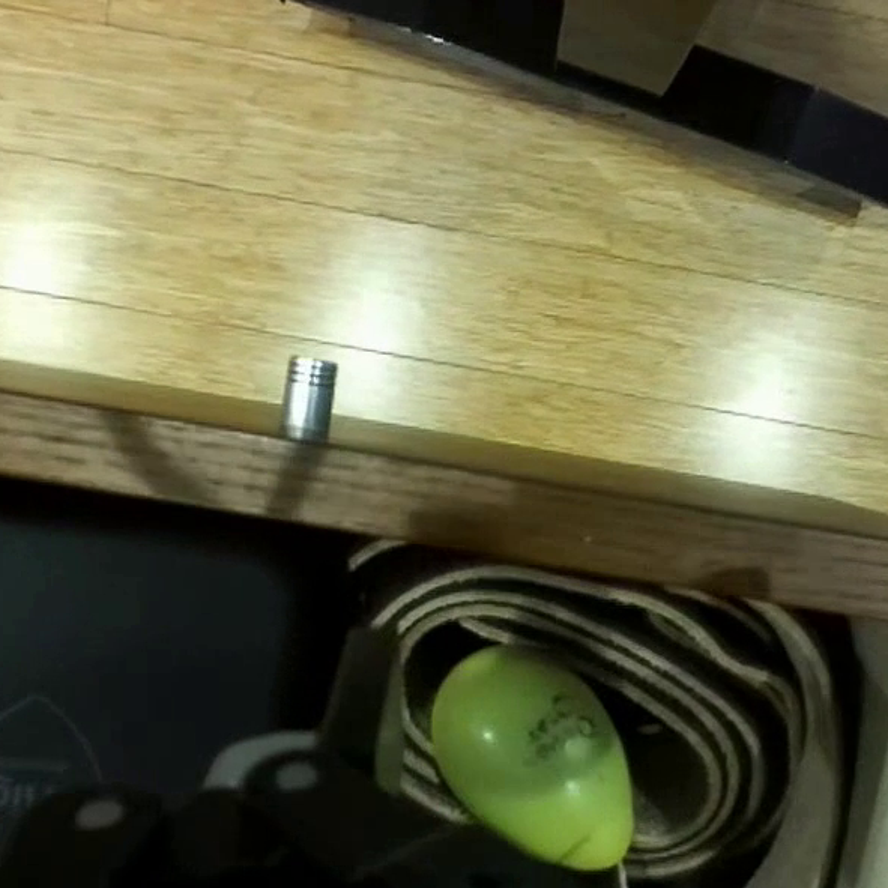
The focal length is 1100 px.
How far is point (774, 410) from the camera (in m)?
1.186
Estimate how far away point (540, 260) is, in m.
1.167
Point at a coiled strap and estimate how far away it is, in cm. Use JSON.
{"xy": [740, 705], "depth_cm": 26.4}
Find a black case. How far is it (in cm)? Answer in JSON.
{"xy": [17, 721], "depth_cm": 22.8}
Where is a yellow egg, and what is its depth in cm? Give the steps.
Position in the image: (531, 759)
Edge pixels: (436, 693), (635, 814)
Apparent size = sqrt((635 - 436)^2 + (814 - 693)^2) = 233 px
Physical size ≈ 5.3 cm
Depth = focal length * physical size / apparent size = 1100 * 5.3 / 233 = 25.0 cm
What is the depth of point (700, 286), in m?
1.169
